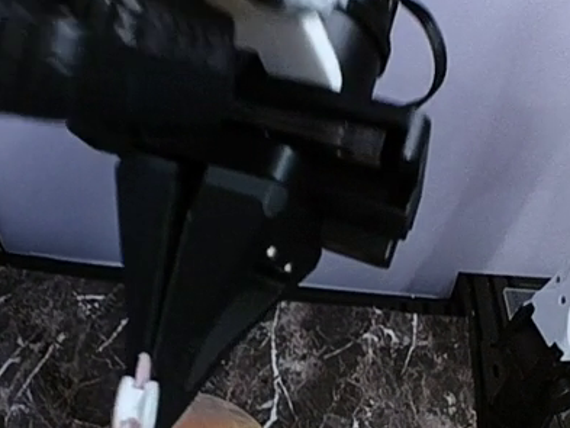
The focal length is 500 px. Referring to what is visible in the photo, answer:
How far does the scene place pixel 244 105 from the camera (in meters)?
0.123

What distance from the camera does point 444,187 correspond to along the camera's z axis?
0.581 meters

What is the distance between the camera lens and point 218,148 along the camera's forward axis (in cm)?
11.9

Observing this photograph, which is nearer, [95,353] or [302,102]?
[302,102]

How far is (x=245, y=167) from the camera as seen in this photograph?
4.58 inches

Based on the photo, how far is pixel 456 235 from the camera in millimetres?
618

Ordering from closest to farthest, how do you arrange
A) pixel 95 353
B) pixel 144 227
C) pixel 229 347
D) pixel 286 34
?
pixel 286 34
pixel 144 227
pixel 229 347
pixel 95 353

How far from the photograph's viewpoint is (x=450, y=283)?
665 millimetres

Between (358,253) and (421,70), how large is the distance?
1.296ft

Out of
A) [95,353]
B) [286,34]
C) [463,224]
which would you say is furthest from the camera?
[463,224]

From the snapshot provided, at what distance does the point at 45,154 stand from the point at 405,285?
20.70 inches

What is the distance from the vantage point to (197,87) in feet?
0.254

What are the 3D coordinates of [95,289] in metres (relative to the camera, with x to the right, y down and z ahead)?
(-0.248, 0.099, 0.615)

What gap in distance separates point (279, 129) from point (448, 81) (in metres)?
0.438

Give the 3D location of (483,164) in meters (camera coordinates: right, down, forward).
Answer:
(0.235, -0.058, 0.557)

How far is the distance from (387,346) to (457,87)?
294 millimetres

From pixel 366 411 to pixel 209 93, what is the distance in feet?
1.536

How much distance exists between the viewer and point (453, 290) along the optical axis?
0.651 meters

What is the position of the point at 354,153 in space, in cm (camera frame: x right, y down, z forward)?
(1.7, -1.5, 12.2)

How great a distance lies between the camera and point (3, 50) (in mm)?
45

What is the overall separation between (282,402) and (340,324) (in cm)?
12.7

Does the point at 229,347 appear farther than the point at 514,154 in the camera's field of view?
No

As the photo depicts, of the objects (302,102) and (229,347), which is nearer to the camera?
(302,102)
